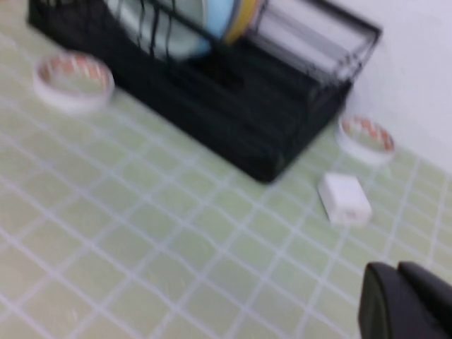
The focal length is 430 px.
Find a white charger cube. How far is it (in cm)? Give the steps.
Location: (342, 195)
Opposite edges: (334, 173), (355, 226)
Span in pixels = √((355 - 334)² + (226 - 173)²) = 57 px
Actual span ≈ 6.7 cm
Distance = focal length × actual span / span in pixels = 430 × 6.7 / 57 = 50.5 cm
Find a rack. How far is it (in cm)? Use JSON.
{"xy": [255, 100], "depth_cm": 59.2}
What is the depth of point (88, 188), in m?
0.422
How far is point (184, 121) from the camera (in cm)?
52.5
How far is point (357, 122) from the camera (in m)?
0.660
